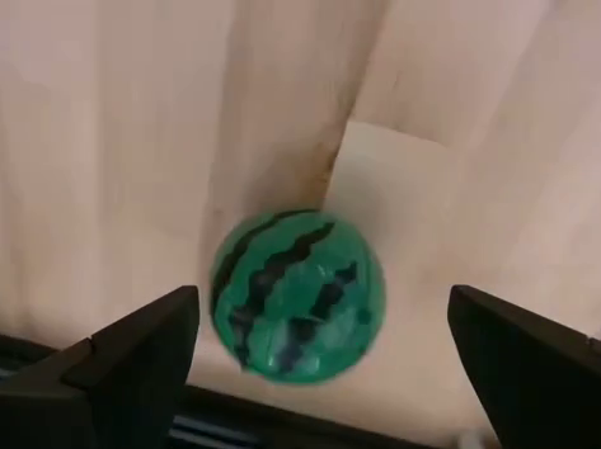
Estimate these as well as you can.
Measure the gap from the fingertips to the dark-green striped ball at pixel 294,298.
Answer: Around 1.2 centimetres, I'd say.
